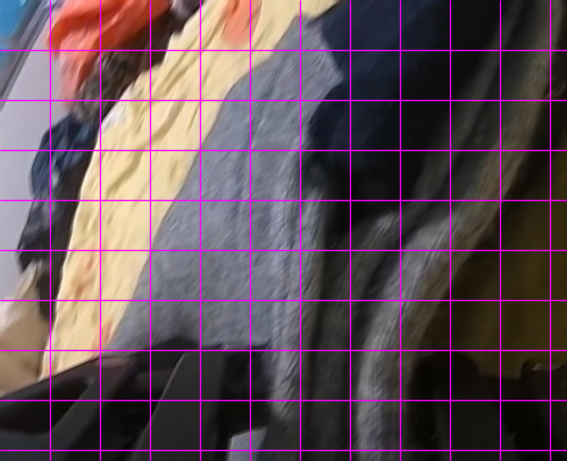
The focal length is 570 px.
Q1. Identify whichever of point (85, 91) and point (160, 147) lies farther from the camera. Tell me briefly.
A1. Point (85, 91), I'd say.

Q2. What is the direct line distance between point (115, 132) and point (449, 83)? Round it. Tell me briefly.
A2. Roughly 82 cm.

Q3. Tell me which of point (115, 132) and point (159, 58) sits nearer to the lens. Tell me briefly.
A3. Looks like point (115, 132).

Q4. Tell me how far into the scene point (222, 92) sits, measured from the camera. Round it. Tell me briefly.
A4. That's 52 cm.

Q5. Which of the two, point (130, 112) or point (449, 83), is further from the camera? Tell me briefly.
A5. I'd go with point (130, 112).

